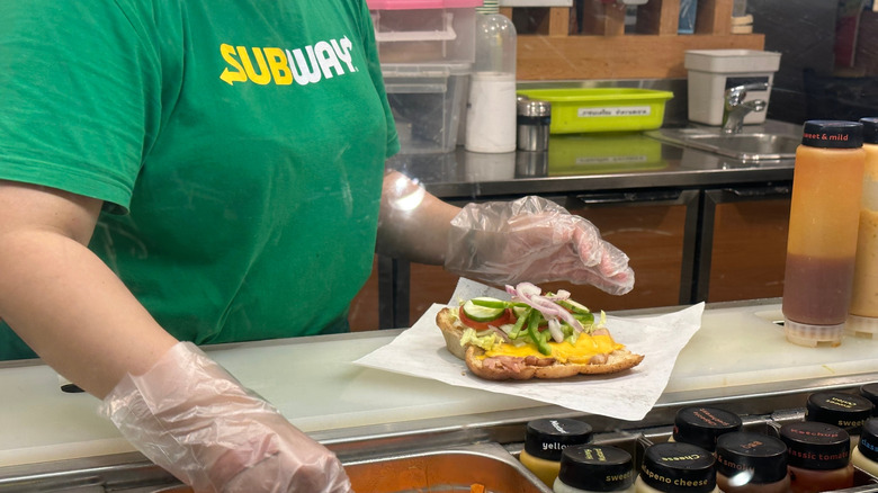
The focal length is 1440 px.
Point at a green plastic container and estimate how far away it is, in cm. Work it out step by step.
Position in the image: (602, 108)
Edges: (518, 93), (663, 110)
Apparent span = sqrt((663 - 518)**2 + (110 - 93)**2) = 146 px
True span ~ 27.6 cm
Depth = focal length * true span / apparent span = 1440 * 27.6 / 146 = 272.2 cm
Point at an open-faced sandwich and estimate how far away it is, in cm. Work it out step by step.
Position in the image: (532, 337)
Edges: (436, 321), (641, 355)
Apparent span = sqrt((641 - 436)**2 + (355 - 321)**2) = 208 px
True span ~ 18.1 cm
Depth = focal length * true span / apparent span = 1440 * 18.1 / 208 = 125.3 cm
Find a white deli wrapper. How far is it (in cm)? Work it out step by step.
Position in the image: (561, 393)
Edges: (358, 359), (672, 366)
Apparent span = sqrt((672 - 358)**2 + (366 - 359)**2) = 314 px
True span ~ 27.0 cm
Depth = focal length * true span / apparent span = 1440 * 27.0 / 314 = 123.8 cm
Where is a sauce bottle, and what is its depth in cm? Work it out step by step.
Position in the image: (823, 231)
Edges: (812, 346), (834, 120)
Apparent span = sqrt((834 - 812)**2 + (346 - 120)**2) = 227 px
True span ~ 19.8 cm
Depth = focal length * true span / apparent span = 1440 * 19.8 / 227 = 125.6 cm
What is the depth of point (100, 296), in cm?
103.3
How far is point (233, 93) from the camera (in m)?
1.215
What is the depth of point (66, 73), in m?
1.051
